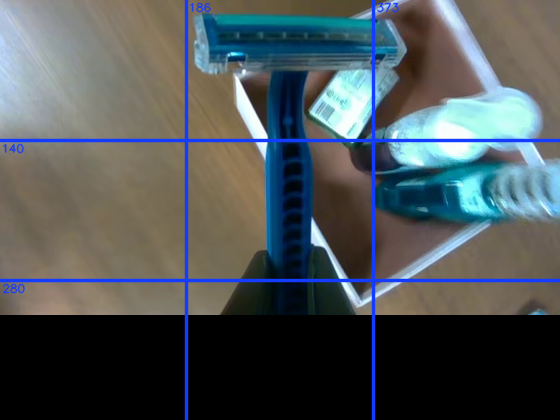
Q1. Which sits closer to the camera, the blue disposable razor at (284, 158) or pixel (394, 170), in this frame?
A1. The blue disposable razor at (284, 158), I think.

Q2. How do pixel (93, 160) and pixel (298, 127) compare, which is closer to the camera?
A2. Pixel (298, 127) is nearer the lens.

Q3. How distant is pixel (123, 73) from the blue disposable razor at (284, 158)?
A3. 29.9 centimeters

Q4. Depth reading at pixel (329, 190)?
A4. 33.5 centimeters, roughly.

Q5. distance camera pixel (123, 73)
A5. Approximately 32.5 centimeters.

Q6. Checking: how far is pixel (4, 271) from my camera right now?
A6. About 29.6 centimeters.

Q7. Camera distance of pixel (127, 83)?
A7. 32.4 centimeters or so.

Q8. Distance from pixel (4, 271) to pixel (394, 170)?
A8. Estimated: 35.1 centimeters.

